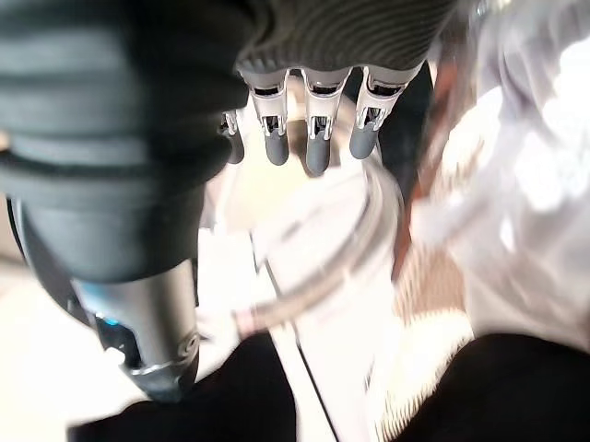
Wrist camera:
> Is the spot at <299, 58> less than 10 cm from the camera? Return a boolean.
True
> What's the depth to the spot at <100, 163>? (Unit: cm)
4.9 cm.
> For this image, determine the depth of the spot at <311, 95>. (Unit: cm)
13.2 cm.
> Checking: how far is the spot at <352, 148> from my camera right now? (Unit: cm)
16.6 cm.
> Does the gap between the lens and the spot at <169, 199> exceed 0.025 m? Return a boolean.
True
